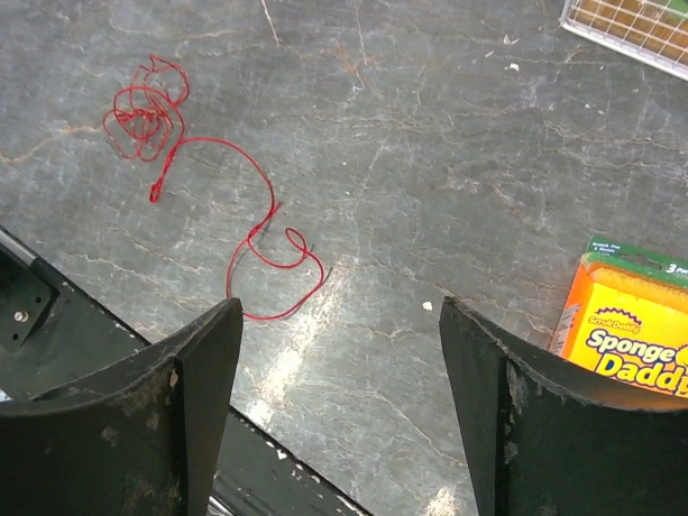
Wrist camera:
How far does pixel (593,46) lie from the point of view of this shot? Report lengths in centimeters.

33.4

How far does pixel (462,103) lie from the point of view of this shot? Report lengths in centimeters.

35.1

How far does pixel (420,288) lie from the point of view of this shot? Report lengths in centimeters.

33.3

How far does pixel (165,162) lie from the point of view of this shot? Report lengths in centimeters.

41.3

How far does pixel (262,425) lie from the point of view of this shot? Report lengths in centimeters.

34.4

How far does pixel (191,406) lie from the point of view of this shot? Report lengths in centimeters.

10.0

